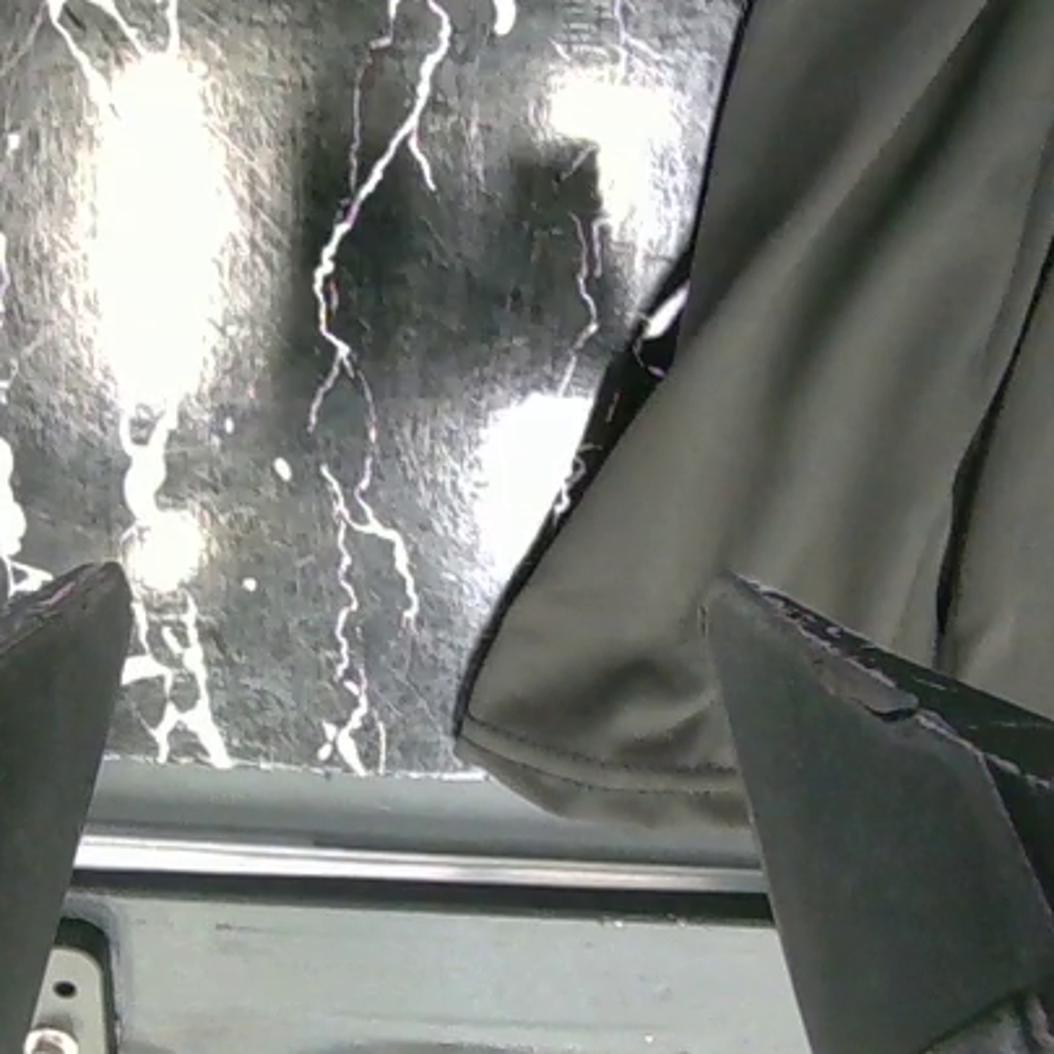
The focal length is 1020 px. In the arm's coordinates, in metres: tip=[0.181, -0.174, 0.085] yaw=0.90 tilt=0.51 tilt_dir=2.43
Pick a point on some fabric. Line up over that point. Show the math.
Fabric: pixel (956, 407)
Where the gripper would land: (412, 433)
Gap right in the picture ≈ 0.111 m
Gap up in the picture ≈ 0.011 m
Picture right, in the arm's axes = (cos(yaw), sin(yaw)) = (cos(0.90), sin(0.90)) = (0.622, 0.783)
Picture up, in the arm's axes = (-sin(yaw), cos(yaw)) = (-0.783, 0.622)
Move = gap right · picture right + gap up · picture up = 0.111 · (0.622, 0.783) + 0.011 · (-0.783, 0.622) = (0.060, 0.094) m
Target = tip + move = (0.181, -0.174) + (0.060, 0.094) = (0.241, -0.080) m
Distance to move = √(0.060² + 0.094²) = 0.112 m
Already lined up (within 0.02 m)? 0.112 ≥ 0.02, so no
